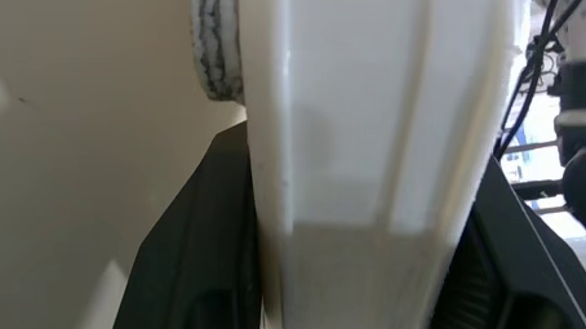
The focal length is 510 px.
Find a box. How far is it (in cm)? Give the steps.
Pixel: (377, 84)
Edge pixels: (244, 91), (507, 91)
Size in the image = 507 - 244 = 263 px
Real size ≈ 2.8 cm
Depth = focal length × real size / size in the image = 510 × 2.8 / 263 = 5.4 cm
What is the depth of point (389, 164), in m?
0.06
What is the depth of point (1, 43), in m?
0.08
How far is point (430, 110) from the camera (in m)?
0.05
